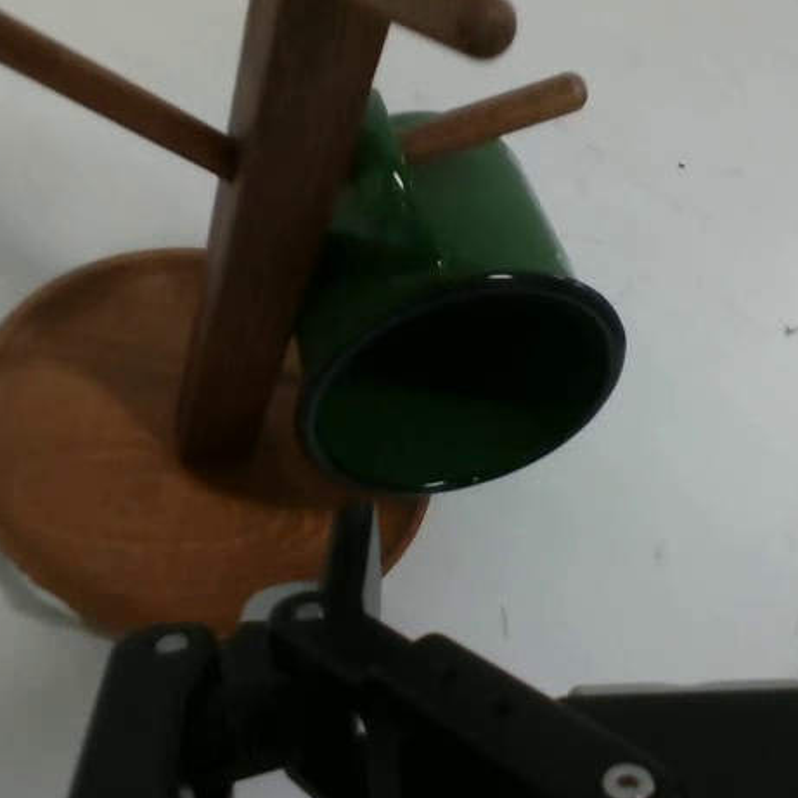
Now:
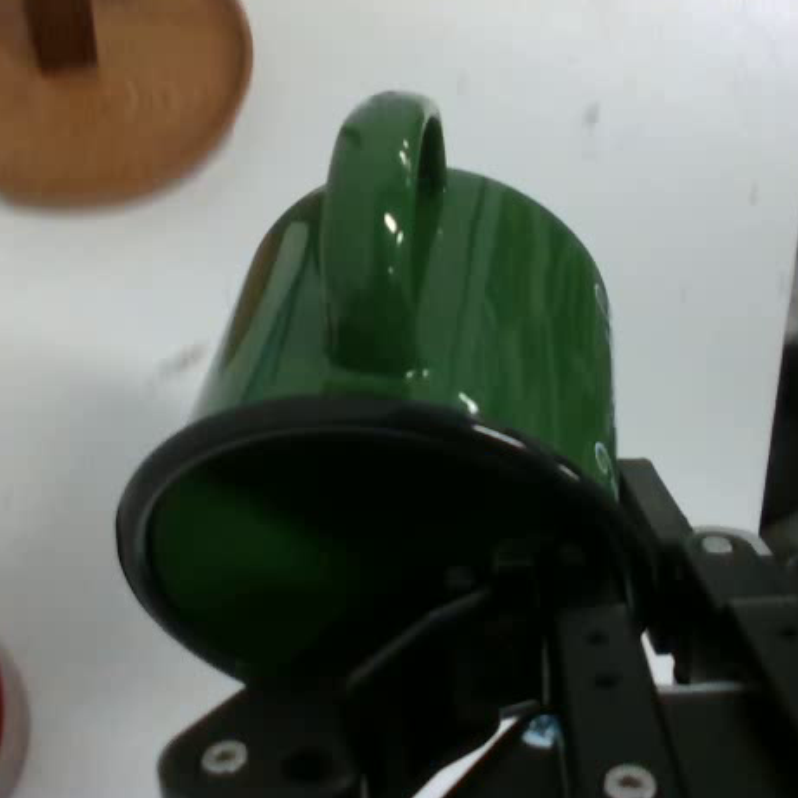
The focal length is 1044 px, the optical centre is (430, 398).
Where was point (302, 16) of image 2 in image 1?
hidden
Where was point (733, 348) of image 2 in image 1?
out of view
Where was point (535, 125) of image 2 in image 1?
[749, 626]
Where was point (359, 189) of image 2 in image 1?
moved
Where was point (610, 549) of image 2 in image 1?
moved
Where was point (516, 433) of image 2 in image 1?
moved
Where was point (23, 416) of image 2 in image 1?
out of view
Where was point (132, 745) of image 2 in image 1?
out of view
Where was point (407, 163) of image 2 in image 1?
moved
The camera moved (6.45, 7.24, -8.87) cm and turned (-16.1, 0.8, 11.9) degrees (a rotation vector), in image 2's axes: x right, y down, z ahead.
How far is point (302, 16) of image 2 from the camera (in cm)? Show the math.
In image 1: hidden, so can't triangulate
Depth ~ 46.2 cm
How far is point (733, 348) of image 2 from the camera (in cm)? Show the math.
In image 1: out of view, so can't triangulate
Depth ~ 44.6 cm
